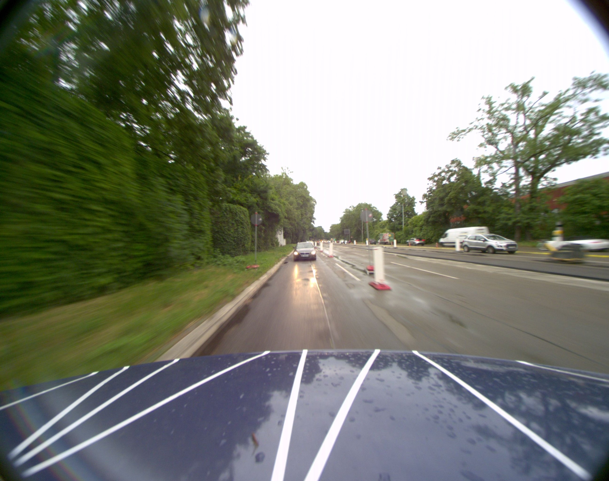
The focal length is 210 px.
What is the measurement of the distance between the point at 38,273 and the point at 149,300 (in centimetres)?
175

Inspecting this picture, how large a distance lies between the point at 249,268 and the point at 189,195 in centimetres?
412

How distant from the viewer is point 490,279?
7.92m

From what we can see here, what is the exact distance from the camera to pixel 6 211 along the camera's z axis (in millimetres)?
3572

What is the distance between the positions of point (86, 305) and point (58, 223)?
1.79m

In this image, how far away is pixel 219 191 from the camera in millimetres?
11020

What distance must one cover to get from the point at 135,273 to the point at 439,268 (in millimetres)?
12470

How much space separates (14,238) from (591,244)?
28039mm

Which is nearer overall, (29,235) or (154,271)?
(29,235)

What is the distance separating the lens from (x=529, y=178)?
83.9ft

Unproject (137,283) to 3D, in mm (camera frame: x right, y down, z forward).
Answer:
(-4796, 1147, 6107)

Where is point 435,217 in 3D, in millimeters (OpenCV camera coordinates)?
(21412, -4225, 35149)

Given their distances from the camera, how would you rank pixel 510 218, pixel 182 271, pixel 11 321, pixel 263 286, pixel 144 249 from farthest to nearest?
pixel 510 218 → pixel 182 271 → pixel 263 286 → pixel 144 249 → pixel 11 321

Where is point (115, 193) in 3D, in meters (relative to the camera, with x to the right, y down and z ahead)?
(-4.78, -1.24, 5.36)

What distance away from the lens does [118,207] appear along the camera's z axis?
214 inches

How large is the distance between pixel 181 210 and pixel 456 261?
49.7 ft

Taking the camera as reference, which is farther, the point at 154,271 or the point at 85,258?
the point at 154,271

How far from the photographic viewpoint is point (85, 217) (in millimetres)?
4658

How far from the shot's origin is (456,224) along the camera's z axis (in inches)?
1535

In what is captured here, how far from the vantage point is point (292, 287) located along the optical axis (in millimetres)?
7548

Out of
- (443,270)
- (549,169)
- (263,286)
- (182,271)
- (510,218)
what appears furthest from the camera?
(510,218)

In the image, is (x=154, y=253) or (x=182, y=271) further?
(x=182, y=271)

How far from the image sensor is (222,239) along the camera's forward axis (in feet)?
54.3
